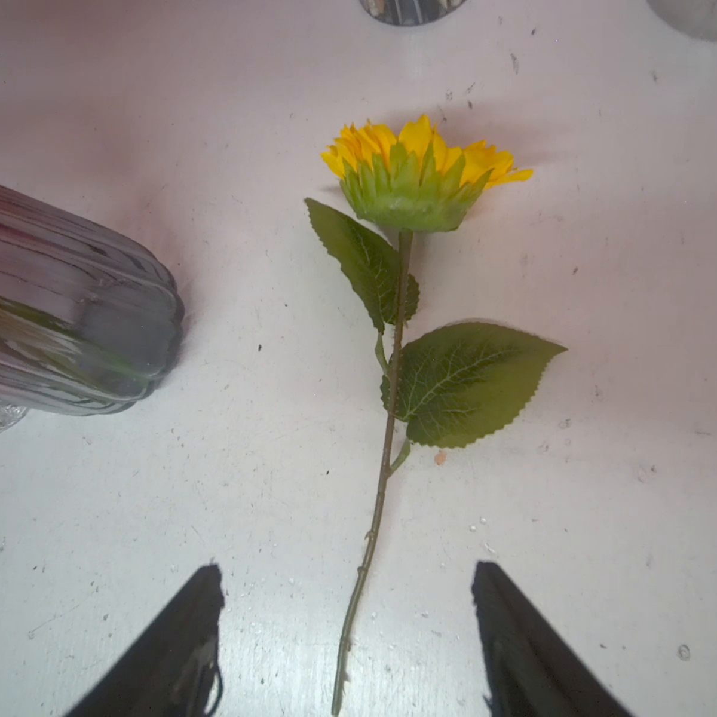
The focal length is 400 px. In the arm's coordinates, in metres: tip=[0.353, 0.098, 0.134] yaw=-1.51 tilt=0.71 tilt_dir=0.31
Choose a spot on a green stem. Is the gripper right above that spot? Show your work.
Green stem: pixel (380, 501)
Where the gripper would land: (400, 513)
Gap right in the image ≈ -0.011 m
Gap up in the image ≈ 0.005 m
Image right, in the arm's axes = (cos(yaw), sin(yaw)) = (cos(-1.51), sin(-1.51)) = (0.061, -0.998)
Image up, in the arm's axes = (-sin(yaw), cos(yaw)) = (0.998, 0.061)
Move = gap right · image right + gap up · image up = -0.011 · (0.061, -0.998) + 0.005 · (0.998, 0.061) = (0.004, 0.011) m
Goal = tip + move = (0.353, 0.098) + (0.004, 0.011) = (0.357, 0.109) m
Length of the move = √(0.004² + 0.011²) = 0.012 m
Lined up (within 0.02 m)? 0.012 < 0.02, so yes
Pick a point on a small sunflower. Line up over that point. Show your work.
Small sunflower: pixel (412, 183)
Where the gripper would land: (400, 513)
Gap right in the image ≈ 0.014 m
Gap up in the image ≈ 0.137 m
Image right, in the arm's axes = (cos(yaw), sin(yaw)) = (cos(-1.51), sin(-1.51)) = (0.061, -0.998)
Image up, in the arm's axes = (-sin(yaw), cos(yaw)) = (0.998, 0.061)
Move = gap right · image right + gap up · image up = 0.014 · (0.061, -0.998) + 0.137 · (0.998, 0.061) = (0.138, -0.006) m
Goal = tip + move = (0.353, 0.098) + (0.138, -0.006) = (0.491, 0.092) m
Length of the move = √(0.138² + (-0.006)²) = 0.138 m
Lined up before the move (within 0.02 m)? 0.138 ≥ 0.02, so no
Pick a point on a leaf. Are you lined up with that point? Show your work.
Leaf: pixel (364, 252)
Where the gripper would land: (400, 513)
Gap right in the image ≈ -0.014 m
Gap up in the image ≈ 0.128 m
Image right, in the arm's axes = (cos(yaw), sin(yaw)) = (cos(-1.51), sin(-1.51)) = (0.061, -0.998)
Image up, in the arm's axes = (-sin(yaw), cos(yaw)) = (0.998, 0.061)
Move = gap right · image right + gap up · image up = -0.014 · (0.061, -0.998) + 0.128 · (0.998, 0.061) = (0.127, 0.022) m
Goal = tip + move = (0.353, 0.098) + (0.127, 0.022) = (0.480, 0.120) m
Length of the move = √(0.127² + 0.022²) = 0.129 m
Lined up (within 0.02 m)? 0.129 ≥ 0.02, so no
